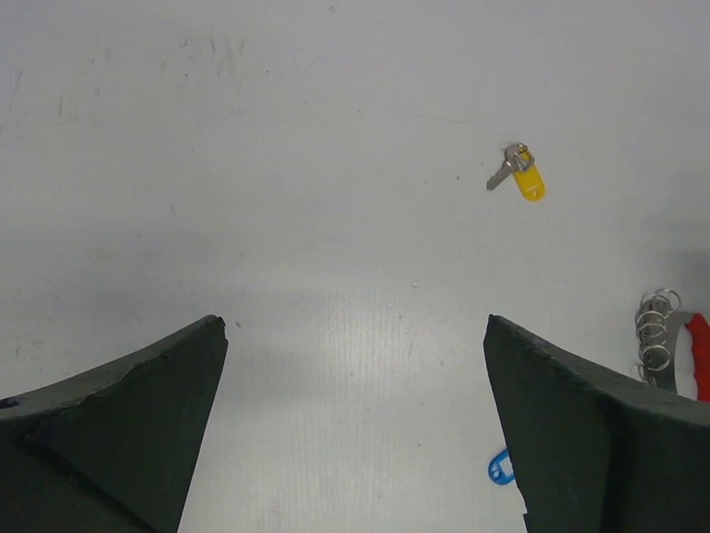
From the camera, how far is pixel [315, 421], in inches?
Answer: Depth: 12 in.
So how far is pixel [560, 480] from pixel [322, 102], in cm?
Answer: I'd say 31 cm.
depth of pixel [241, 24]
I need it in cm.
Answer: 32 cm or so.
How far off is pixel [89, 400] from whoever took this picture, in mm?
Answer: Approximately 76 mm.
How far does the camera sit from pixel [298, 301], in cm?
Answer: Estimated at 31 cm.
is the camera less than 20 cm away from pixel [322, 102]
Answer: no
